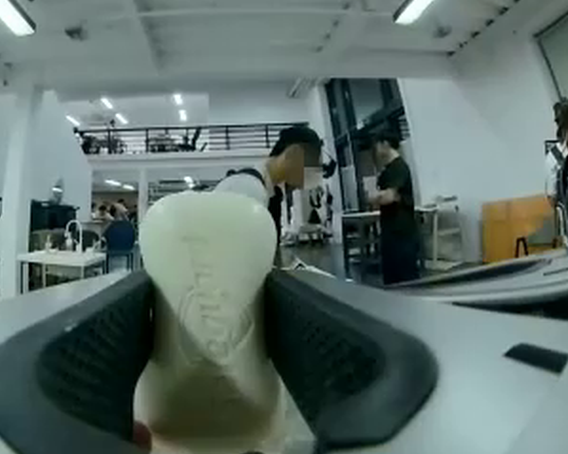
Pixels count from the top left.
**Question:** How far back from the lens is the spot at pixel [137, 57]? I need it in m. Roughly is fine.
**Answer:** 2.3 metres

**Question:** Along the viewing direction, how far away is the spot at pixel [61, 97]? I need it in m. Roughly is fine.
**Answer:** 2.6 metres

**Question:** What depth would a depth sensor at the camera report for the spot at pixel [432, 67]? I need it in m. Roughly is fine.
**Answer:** 3.1 metres

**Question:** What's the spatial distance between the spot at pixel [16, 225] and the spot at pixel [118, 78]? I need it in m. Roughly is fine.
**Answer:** 2.0 metres

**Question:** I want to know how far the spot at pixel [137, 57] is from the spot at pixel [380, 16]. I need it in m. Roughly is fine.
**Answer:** 2.4 metres

